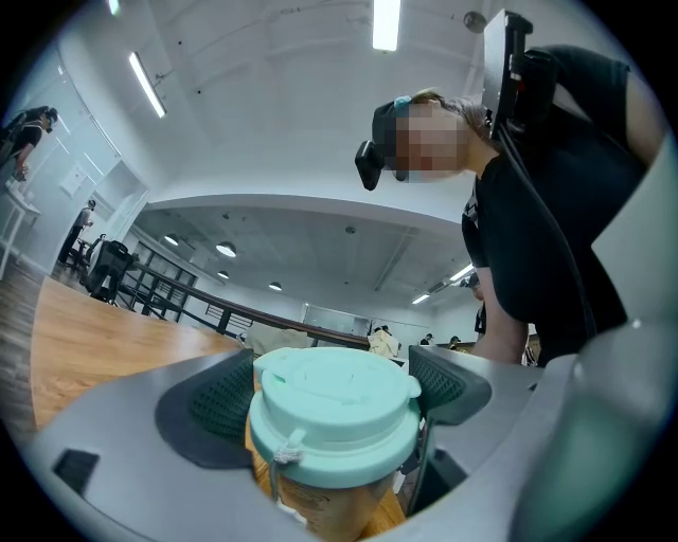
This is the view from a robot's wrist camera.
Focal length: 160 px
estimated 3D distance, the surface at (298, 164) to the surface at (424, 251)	330.2 centimetres.
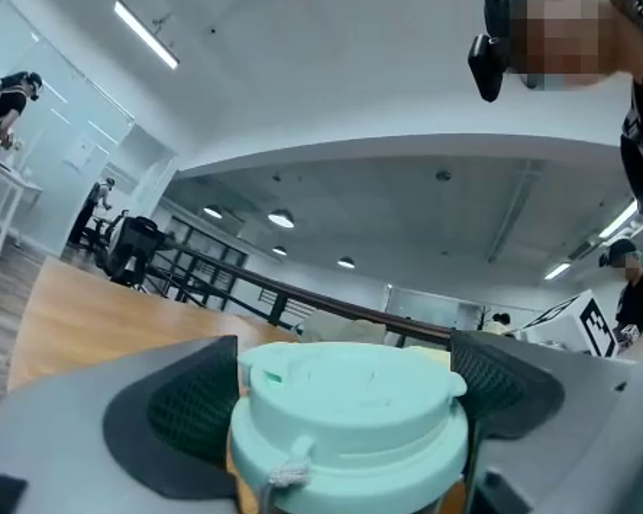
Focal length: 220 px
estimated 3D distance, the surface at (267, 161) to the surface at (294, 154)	45.0 centimetres.
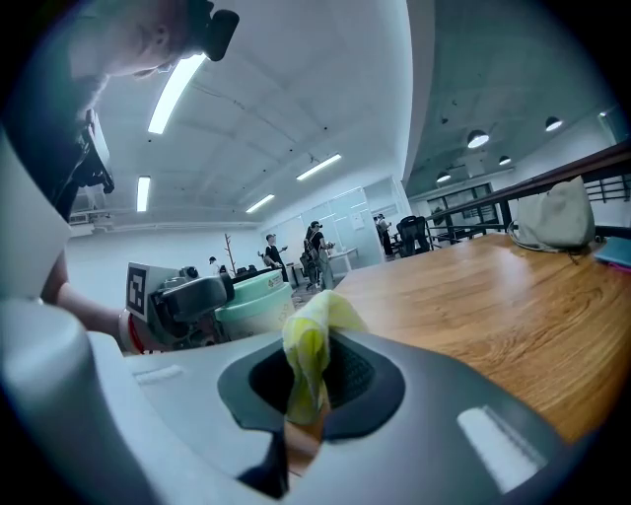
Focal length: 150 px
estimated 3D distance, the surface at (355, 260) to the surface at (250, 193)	411.4 centimetres.
